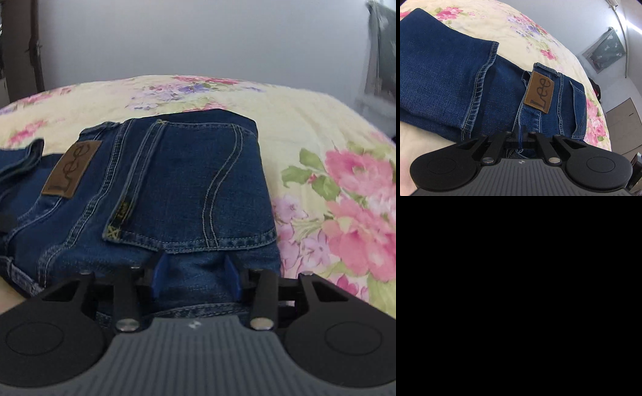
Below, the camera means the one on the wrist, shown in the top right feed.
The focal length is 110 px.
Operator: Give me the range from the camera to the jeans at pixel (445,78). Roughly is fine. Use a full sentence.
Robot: The jeans at pixel (445,78) is at a depth of 14 centimetres.
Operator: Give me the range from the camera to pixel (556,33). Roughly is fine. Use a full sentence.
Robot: Pixel (556,33) is at a depth of 174 centimetres.
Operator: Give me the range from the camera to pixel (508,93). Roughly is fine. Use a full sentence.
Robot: Pixel (508,93) is at a depth of 20 centimetres.
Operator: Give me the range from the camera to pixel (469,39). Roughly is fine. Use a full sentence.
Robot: Pixel (469,39) is at a depth of 18 centimetres.
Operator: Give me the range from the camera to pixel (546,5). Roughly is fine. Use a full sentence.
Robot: Pixel (546,5) is at a depth of 131 centimetres.
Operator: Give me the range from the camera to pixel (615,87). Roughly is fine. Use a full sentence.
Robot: Pixel (615,87) is at a depth of 249 centimetres.
